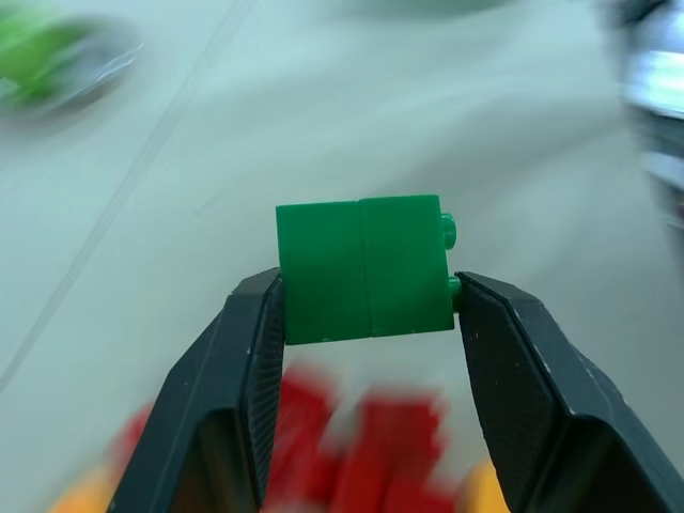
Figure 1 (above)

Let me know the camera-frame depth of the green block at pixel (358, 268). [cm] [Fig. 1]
~9.7 cm

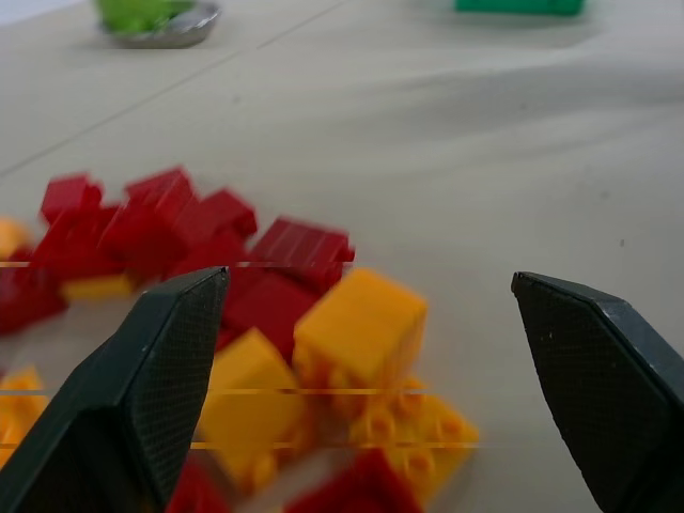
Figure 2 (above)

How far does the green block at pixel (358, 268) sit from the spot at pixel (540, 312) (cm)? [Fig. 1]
~3.9 cm

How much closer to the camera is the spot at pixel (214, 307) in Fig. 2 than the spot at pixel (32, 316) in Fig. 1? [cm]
18.9 cm

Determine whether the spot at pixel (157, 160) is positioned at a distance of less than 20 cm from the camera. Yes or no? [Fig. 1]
No

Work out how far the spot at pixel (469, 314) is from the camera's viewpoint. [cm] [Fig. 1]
~9.4 cm

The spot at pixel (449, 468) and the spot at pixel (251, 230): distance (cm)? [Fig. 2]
~15.3 cm

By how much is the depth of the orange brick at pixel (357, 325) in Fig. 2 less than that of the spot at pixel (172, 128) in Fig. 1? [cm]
23.7 cm

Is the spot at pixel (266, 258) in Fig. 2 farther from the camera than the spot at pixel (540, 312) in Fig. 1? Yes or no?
Yes

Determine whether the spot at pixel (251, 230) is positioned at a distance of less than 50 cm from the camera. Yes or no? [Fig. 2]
Yes

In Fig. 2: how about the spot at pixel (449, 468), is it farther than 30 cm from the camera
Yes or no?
No

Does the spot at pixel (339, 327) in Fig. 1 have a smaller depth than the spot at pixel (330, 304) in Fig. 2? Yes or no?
Yes

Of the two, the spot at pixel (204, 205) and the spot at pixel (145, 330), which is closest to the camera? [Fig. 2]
The spot at pixel (145, 330)

